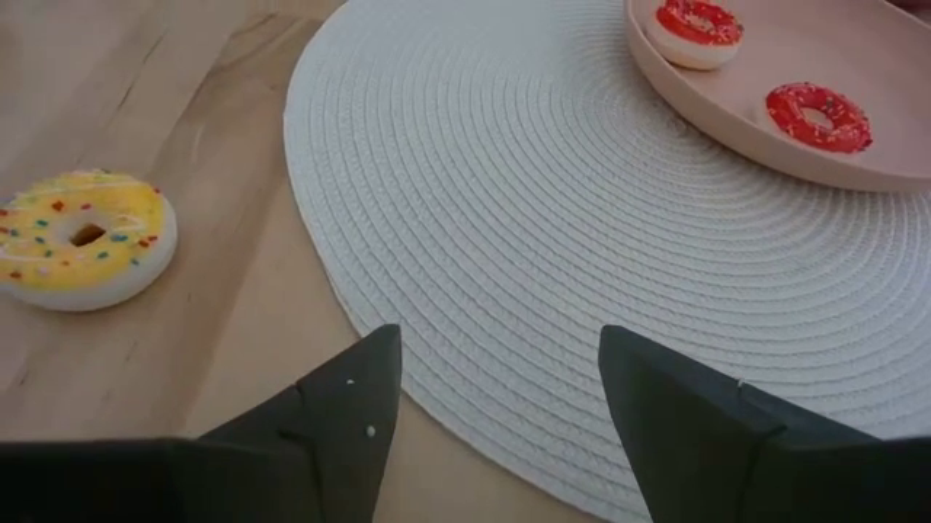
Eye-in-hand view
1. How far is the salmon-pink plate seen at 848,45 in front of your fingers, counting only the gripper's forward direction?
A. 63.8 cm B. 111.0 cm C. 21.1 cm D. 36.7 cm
C
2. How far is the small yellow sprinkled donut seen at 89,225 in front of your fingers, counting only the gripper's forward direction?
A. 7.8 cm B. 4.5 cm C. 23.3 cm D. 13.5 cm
B
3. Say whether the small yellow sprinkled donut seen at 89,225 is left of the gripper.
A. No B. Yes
B
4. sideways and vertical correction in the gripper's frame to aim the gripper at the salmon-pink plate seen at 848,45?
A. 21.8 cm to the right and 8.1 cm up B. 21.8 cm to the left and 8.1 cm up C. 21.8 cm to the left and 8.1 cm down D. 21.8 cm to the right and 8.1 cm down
A
